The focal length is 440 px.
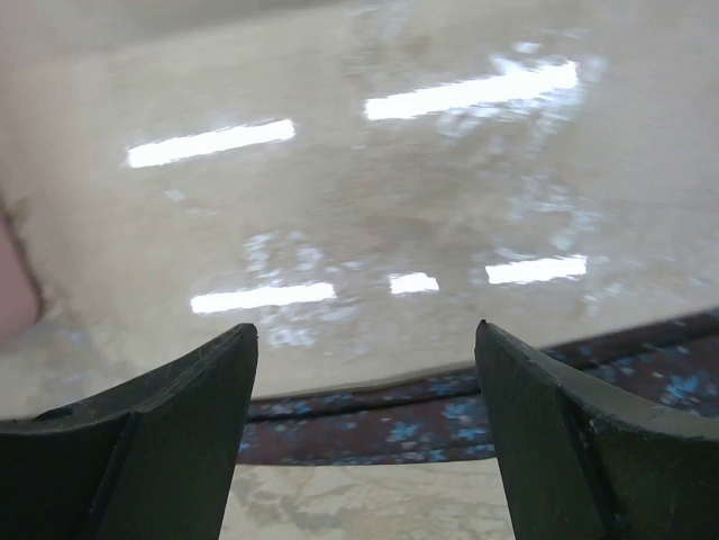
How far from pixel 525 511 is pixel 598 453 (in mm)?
41

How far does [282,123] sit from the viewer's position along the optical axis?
0.780 feet

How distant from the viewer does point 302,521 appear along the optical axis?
0.322 metres

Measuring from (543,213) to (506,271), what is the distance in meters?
0.036

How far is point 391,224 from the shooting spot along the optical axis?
24.4 centimetres

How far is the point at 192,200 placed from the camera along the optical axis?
260 millimetres

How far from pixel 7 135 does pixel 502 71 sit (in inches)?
11.56

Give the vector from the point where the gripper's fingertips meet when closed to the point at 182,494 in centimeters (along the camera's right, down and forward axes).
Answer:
(-3.7, 2.6, -6.0)

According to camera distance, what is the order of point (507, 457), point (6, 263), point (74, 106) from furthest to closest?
point (6, 263) > point (74, 106) > point (507, 457)

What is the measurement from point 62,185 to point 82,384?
145 mm

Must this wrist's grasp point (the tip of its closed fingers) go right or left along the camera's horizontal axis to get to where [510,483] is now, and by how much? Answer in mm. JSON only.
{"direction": "right", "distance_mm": 37}

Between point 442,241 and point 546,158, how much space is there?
67 mm

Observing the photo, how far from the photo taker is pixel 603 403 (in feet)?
0.270

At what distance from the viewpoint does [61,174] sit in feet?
0.889

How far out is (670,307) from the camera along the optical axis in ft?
0.757

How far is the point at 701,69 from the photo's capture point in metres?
0.198

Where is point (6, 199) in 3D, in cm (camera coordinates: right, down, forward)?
(-23.5, -5.0, 28.3)

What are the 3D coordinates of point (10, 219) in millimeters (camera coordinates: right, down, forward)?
(-236, -38, 287)

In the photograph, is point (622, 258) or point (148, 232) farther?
point (148, 232)

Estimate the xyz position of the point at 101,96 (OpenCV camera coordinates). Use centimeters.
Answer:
(-15.3, -10.4, 25.1)

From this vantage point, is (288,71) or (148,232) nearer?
(288,71)

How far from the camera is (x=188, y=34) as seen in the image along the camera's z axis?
232mm

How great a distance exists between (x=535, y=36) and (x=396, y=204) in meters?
0.103

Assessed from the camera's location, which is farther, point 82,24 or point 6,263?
point 6,263

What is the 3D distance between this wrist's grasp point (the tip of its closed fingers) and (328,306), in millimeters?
118

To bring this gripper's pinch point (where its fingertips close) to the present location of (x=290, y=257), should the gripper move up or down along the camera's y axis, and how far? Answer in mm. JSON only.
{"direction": "up", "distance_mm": 30}

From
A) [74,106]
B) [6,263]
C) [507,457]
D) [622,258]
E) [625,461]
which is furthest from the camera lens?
[6,263]
